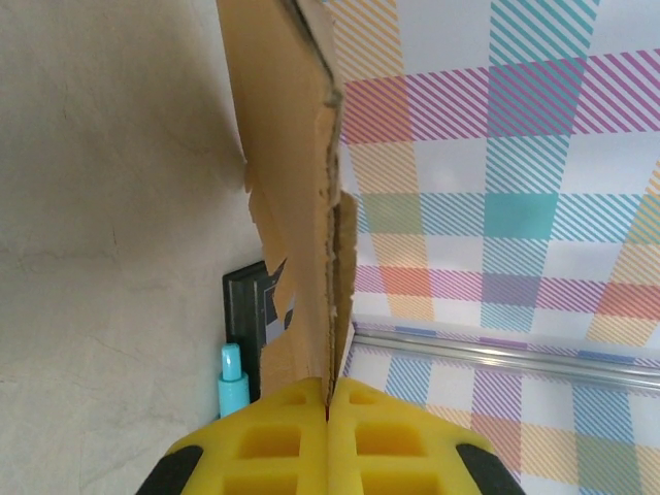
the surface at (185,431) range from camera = 15 inches
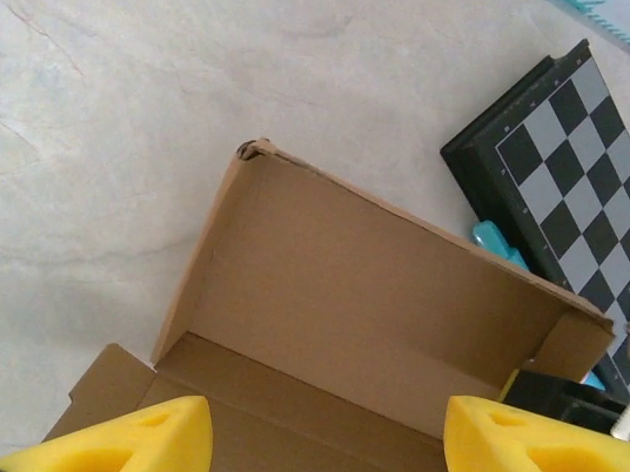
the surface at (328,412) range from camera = 12 inches
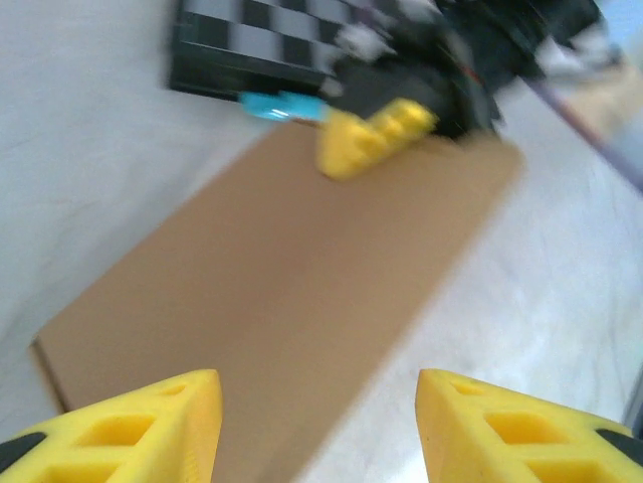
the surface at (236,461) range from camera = 6 inches
